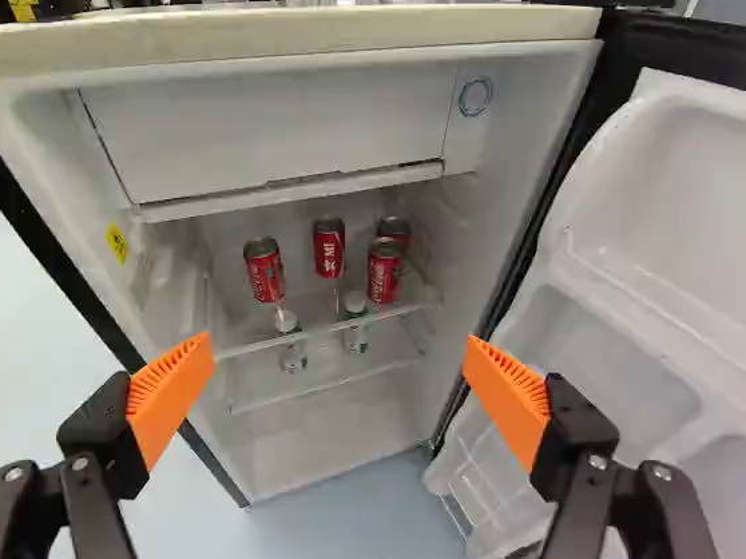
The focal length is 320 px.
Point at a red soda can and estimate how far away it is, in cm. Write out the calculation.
Pixel: (387, 250)
Opposite edges: (379, 303), (388, 237)
Apparent span = sqrt((388 - 379)^2 + (303 - 237)^2) = 67 px
True span ≈ 11.4 cm
Distance from the camera = focal length * true span / apparent span = 320 * 11.4 / 67 = 54.4 cm
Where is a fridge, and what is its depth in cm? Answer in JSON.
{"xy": [562, 150], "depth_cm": 30.1}
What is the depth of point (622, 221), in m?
0.249
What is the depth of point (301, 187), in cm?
35.0
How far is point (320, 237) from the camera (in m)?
0.547
